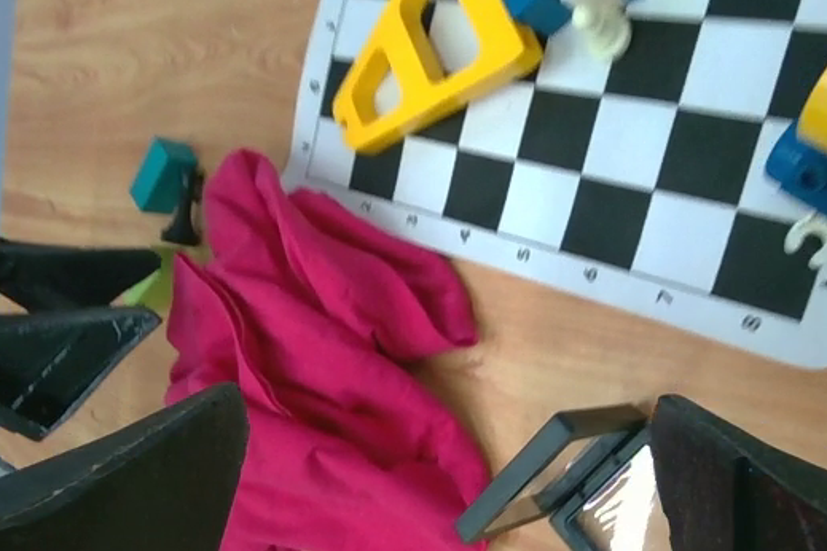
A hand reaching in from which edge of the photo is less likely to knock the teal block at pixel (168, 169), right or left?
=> Right
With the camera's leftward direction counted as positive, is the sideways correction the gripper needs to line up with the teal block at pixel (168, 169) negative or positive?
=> Positive
